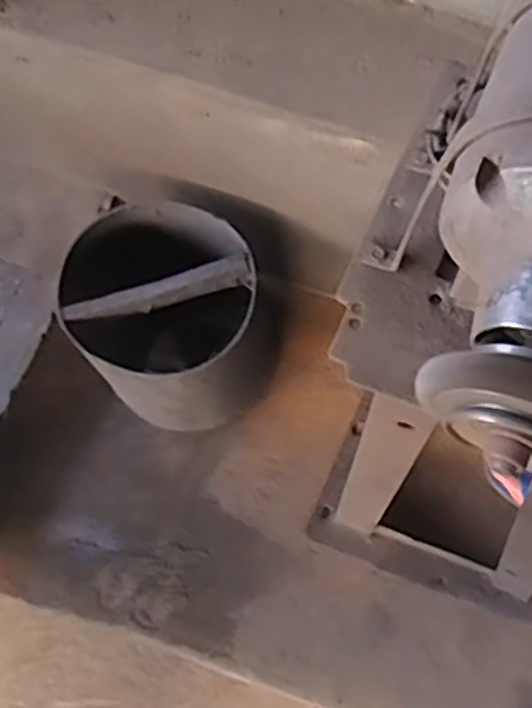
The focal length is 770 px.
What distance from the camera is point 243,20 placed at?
1039mm

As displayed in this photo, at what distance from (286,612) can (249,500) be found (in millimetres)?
206

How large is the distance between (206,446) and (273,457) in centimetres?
12.4

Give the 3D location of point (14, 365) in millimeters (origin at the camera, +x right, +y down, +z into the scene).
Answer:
(-427, 25, 1395)

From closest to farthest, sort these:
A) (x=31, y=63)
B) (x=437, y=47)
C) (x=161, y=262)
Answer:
1. (x=437, y=47)
2. (x=31, y=63)
3. (x=161, y=262)

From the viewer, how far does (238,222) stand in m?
1.460

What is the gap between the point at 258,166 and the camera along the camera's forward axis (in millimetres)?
1164

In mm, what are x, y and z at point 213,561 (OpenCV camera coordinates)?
(-85, 365, 1337)

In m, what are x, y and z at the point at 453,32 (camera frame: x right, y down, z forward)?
(0.248, -0.414, 0.992)

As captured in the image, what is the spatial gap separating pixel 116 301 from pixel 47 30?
0.376 metres

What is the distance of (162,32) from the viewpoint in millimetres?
1053

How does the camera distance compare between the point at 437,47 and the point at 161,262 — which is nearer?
the point at 437,47

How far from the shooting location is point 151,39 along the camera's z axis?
1.055m

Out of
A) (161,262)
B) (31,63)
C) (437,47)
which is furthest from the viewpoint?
(161,262)

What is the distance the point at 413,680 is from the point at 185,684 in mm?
1067

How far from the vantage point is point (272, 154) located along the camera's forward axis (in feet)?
3.654

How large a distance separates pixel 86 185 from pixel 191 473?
0.557m

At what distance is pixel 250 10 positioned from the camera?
104.5 cm

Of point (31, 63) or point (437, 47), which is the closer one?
point (437, 47)

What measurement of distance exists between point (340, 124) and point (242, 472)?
0.661 meters

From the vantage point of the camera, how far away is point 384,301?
605 mm

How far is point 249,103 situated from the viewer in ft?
3.349
